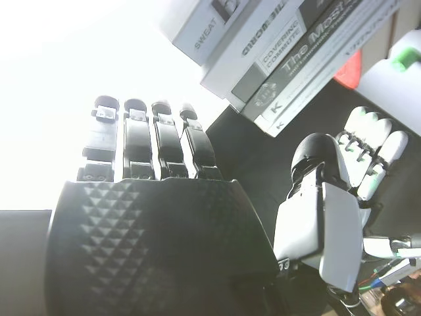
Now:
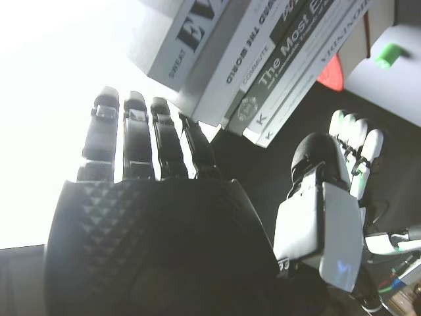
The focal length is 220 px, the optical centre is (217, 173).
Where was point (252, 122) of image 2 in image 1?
[266, 110]
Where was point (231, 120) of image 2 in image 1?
[247, 104]
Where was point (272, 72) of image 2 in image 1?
[297, 59]
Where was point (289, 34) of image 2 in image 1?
[321, 20]
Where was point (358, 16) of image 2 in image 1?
[388, 13]
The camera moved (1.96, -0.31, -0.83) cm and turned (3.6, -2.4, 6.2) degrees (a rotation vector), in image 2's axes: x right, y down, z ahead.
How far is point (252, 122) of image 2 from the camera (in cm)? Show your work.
Match in image 1: (266, 110)
Lens distortion: small
With the camera's turn undone = (266, 110) rotated by (-3.6, 2.4, -6.2) degrees = (269, 119)
Disparity in x = 269 - 252 = 17 px
Pixels from centre = 269 - 217 = 52 px
Depth = (focal length * move right - pixels from centre * move ahead) / disparity = (220 * 1.96 - 52 * (-0.83)) / 17 = (431.2 - (-43.16)) / 17 = 474.36 / 17 = 27.9 cm
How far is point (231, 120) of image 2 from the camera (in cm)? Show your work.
Match in image 1: (247, 104)
Lens distortion: small
With the camera's turn undone = (247, 104) rotated by (-3.6, 2.4, -6.2) degrees = (249, 115)
Disparity in x = 249 - 231 = 18 px
Pixels from centre = 249 - 217 = 32 px
Depth = (focal length * move right - pixels from centre * move ahead) / disparity = (220 * 1.96 - 32 * (-0.83)) / 18 = (431.2 - (-26.56)) / 18 = 457.76 / 18 = 25.4 cm
